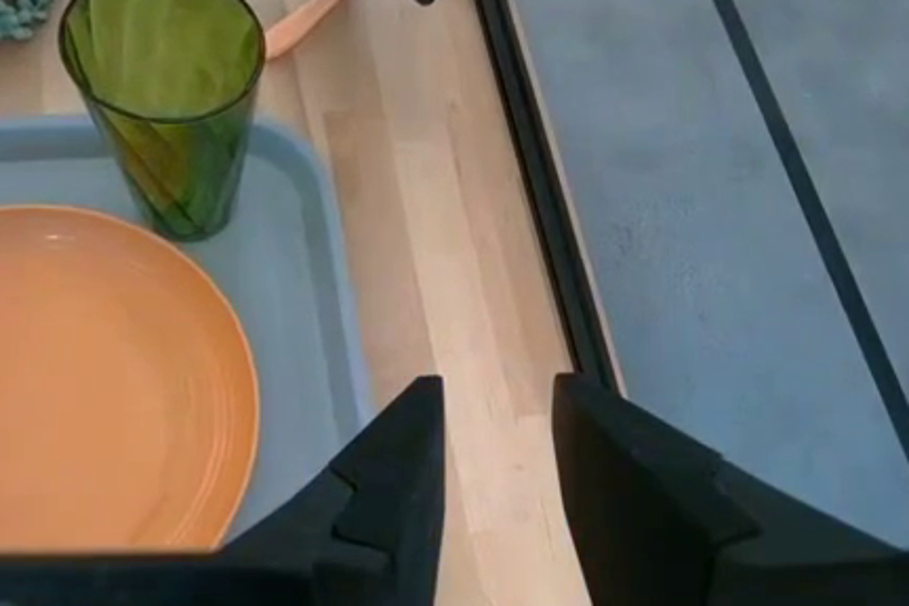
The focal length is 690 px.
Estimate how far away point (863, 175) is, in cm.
176.5
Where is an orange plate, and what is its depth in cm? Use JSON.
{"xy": [5, 375], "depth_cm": 38.4}
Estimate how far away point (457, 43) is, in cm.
56.4
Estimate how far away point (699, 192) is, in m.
1.607
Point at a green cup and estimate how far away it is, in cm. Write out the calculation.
Pixel: (160, 28)
Endpoints: (103, 134), (264, 46)
Size in pixels = sqrt((264 - 103)^2 + (134 - 46)^2) = 183 px
Real size: about 8.9 cm
Distance from the camera = focal length * real size / size in pixels = 690 * 8.9 / 183 = 33.6 cm
